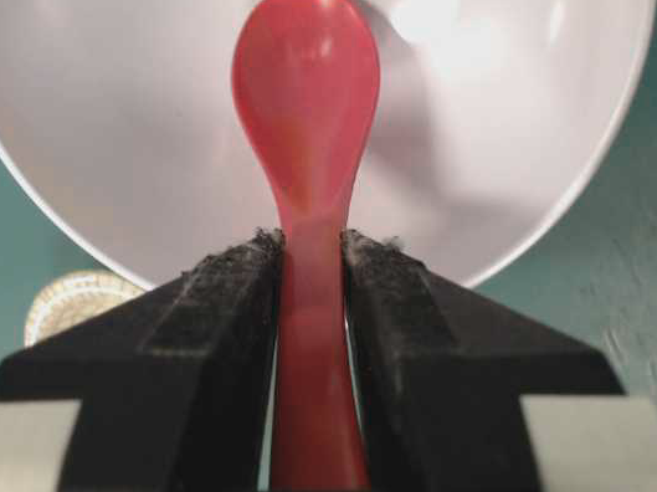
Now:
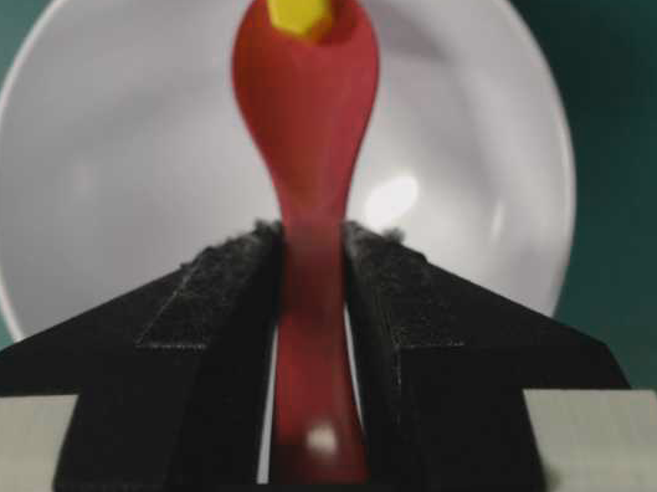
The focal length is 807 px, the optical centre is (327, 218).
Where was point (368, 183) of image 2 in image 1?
out of view
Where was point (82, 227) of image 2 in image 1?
out of view
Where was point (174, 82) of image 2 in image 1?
out of view
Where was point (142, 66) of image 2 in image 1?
out of view
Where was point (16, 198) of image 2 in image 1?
out of view
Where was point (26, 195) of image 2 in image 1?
out of view
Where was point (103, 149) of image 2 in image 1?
out of view
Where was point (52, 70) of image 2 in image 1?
out of view
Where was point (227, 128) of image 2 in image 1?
out of view
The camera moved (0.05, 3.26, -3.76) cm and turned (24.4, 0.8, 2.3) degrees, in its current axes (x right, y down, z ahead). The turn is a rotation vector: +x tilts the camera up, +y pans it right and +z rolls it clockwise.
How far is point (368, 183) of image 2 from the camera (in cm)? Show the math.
In image 1: out of view, so can't triangulate
Estimated depth ≈ 26.2 cm
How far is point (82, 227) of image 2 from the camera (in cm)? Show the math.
In image 1: out of view, so can't triangulate
Estimated depth ≈ 24.9 cm
